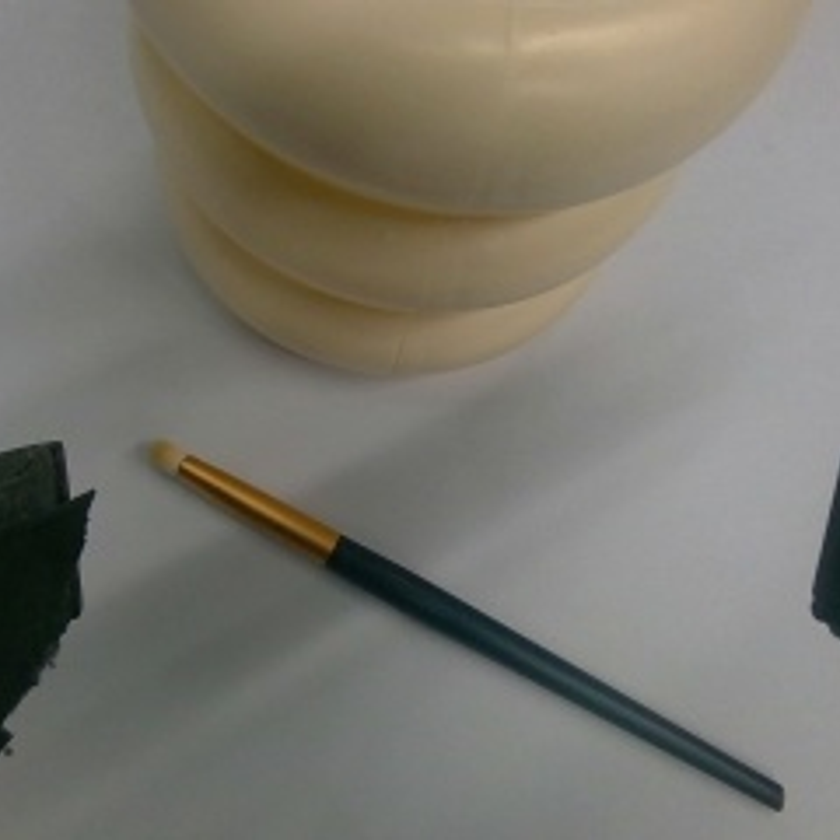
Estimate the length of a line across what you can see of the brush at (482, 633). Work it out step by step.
Real size ≈ 15.5 cm
Endpoints: (151, 451), (783, 798)
Apparent size = √((783 − 151)² + (798 − 451)²) = 721 px
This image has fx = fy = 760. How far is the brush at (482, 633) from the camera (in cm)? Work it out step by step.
Depth = focal length × real size ÷ apparent size = 760 × 15.5 ÷ 721 = 16.3 cm
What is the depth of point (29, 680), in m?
0.078
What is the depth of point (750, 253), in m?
0.200
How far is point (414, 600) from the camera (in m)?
0.160
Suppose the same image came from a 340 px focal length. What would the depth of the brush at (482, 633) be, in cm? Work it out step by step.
Depth = focal length × real size ÷ apparent size = 340 × 15.5 ÷ 721 = 7.3 cm
